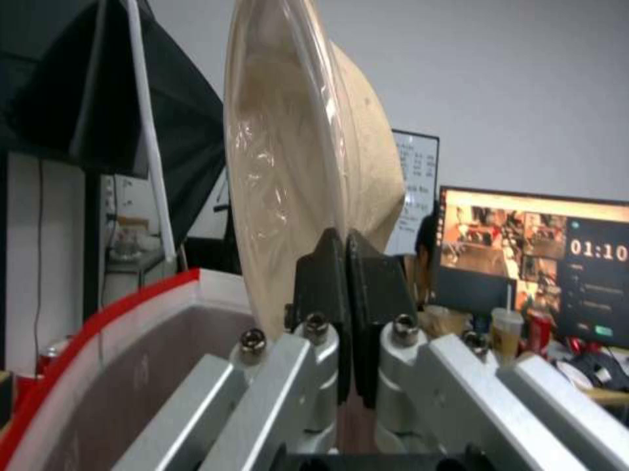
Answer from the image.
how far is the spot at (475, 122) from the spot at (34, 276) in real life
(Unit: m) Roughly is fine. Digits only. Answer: 3.1
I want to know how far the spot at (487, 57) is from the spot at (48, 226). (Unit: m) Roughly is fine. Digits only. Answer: 3.2
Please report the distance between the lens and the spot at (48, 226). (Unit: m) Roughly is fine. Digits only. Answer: 1.0
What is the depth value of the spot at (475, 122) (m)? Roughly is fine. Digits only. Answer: 2.8
